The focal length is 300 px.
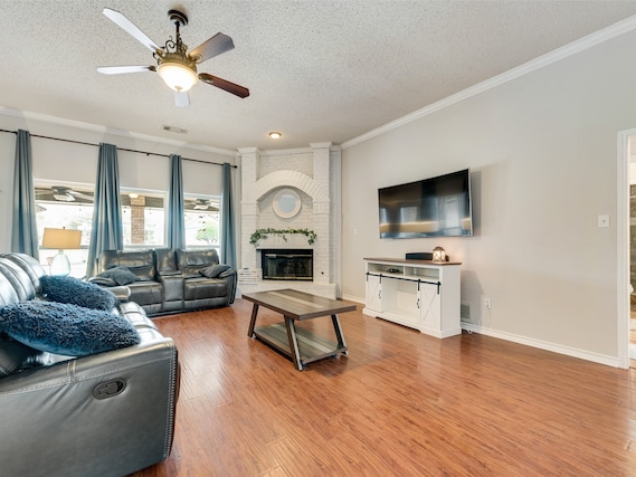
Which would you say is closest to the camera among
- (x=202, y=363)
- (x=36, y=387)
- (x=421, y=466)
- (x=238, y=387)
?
(x=36, y=387)

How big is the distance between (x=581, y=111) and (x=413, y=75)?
1599mm

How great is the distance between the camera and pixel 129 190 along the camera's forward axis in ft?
16.6

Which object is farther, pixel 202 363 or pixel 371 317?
pixel 371 317

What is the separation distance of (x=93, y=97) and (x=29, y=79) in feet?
1.96

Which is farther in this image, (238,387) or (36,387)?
(238,387)

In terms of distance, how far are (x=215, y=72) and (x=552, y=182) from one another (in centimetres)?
366

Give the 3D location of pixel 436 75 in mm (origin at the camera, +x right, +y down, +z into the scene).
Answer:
(1297, -1800, 3330)

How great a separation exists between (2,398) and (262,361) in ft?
6.05

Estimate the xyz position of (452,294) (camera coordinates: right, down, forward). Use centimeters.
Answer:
(156, 65, 353)

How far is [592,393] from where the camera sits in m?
2.19

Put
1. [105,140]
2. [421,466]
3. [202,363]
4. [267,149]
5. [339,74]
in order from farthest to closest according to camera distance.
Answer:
[267,149], [105,140], [339,74], [202,363], [421,466]

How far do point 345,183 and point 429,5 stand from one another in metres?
3.42

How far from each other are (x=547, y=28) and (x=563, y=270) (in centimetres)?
218

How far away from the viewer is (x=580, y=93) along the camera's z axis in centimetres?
285

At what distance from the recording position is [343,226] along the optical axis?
18.7ft

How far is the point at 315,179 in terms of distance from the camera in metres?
5.65

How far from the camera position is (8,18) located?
2.35m

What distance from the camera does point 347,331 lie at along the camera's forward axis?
3623mm

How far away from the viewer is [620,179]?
264 cm

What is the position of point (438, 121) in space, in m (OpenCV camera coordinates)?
(1.60, -1.57, 4.03)

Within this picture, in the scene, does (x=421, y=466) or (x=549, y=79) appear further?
(x=549, y=79)

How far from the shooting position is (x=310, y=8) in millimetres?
2325
